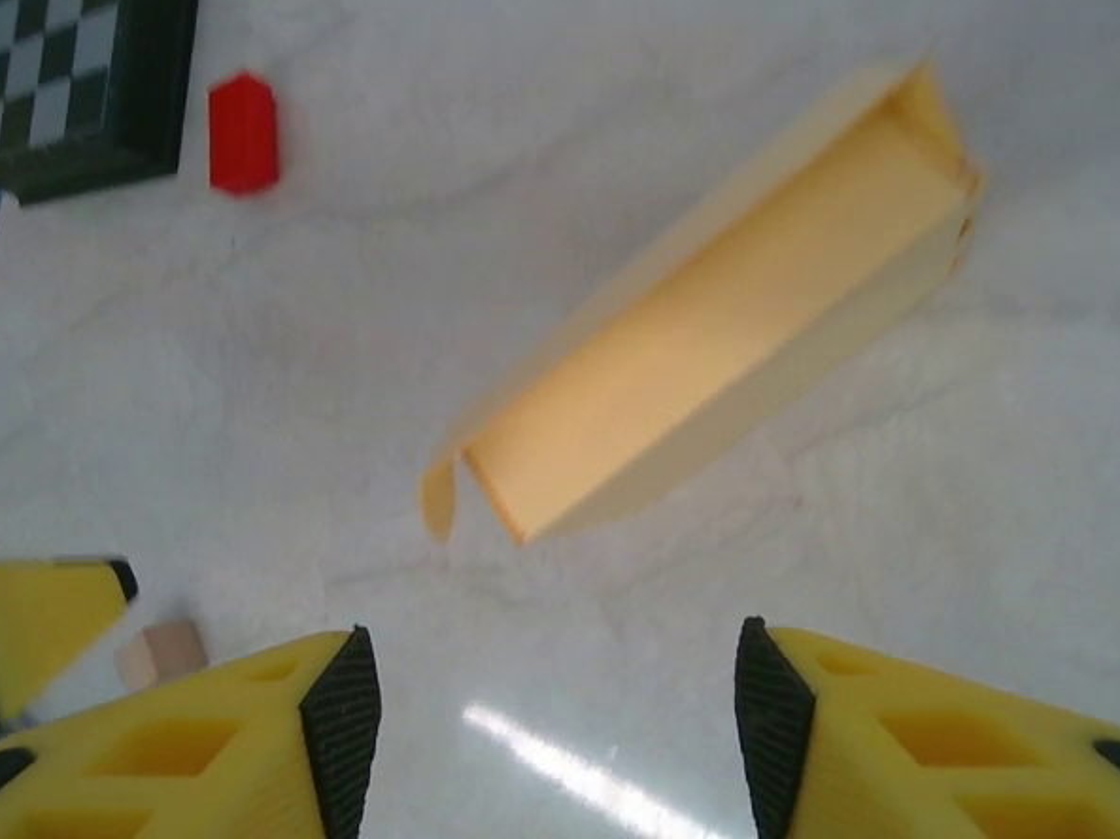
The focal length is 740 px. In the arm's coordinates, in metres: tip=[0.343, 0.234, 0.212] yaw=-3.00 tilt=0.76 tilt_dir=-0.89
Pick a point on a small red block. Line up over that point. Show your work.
Small red block: pixel (244, 131)
Spot straight below the gripper: (795, 568)
Offset right in the picture ≈ -0.276 m
Offset up in the picture ≈ 0.234 m
Picture right, in the arm's axes = (cos(yaw), sin(yaw)) = (cos(-3.00), sin(-3.00)) = (-0.990, -0.141)
Picture up, in the arm's axes = (-sin(yaw), cos(yaw)) = (0.141, -0.990)
Move = offset right × picture right + offset up × picture up = -0.276 × (-0.990, -0.141) + 0.234 × (0.141, -0.990) = (0.306, -0.193) m
New position = tip + move = (0.343, 0.234) + (0.306, -0.193) = (0.649, 0.041) m
Distance to move = √(0.306² + (-0.193)²) = 0.362 m
Already lined up (within 0.02 m)? 0.362 ≥ 0.02, so no
